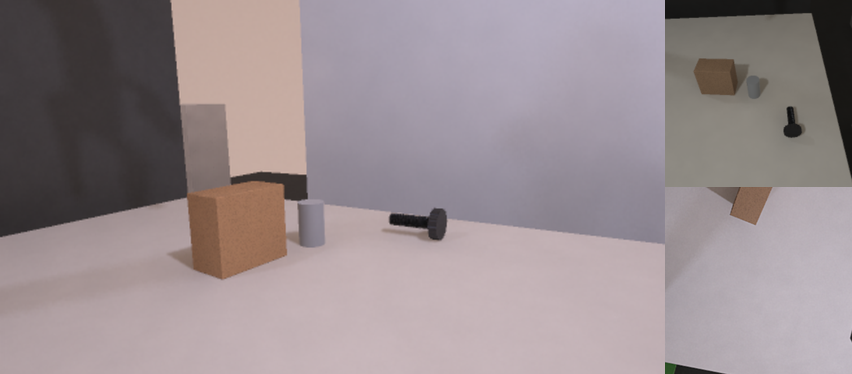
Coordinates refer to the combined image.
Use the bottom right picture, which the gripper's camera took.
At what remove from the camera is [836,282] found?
536 mm

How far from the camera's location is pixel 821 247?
18.96 inches

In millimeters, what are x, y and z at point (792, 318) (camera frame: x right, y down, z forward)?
(93, 103, 596)

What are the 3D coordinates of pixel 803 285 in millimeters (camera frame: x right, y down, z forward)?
(112, 12, 538)

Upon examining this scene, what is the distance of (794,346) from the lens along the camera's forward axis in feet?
2.15

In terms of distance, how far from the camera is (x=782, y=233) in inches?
18.09

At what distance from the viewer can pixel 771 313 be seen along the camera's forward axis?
1.914ft

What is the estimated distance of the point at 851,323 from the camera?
0.61m

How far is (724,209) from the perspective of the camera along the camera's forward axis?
1.400ft

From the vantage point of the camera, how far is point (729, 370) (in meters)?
0.70

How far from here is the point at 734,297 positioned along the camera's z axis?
549 mm

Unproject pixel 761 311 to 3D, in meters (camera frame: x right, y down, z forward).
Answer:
(0.008, 0.083, 0.579)
